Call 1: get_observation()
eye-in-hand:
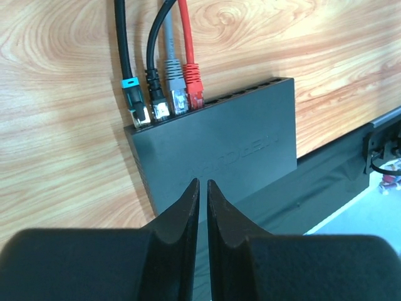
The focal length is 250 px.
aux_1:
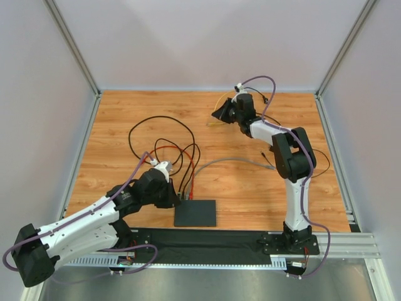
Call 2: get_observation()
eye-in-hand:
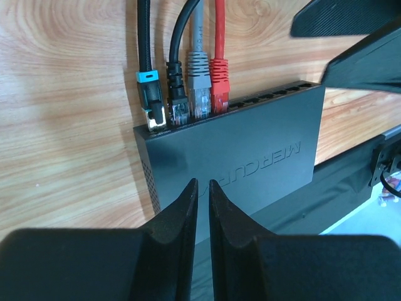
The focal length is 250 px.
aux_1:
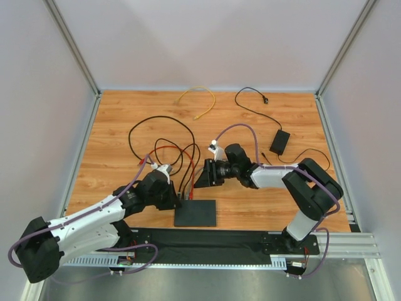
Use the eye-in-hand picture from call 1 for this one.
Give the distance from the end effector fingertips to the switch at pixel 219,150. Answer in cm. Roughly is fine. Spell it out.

six centimetres

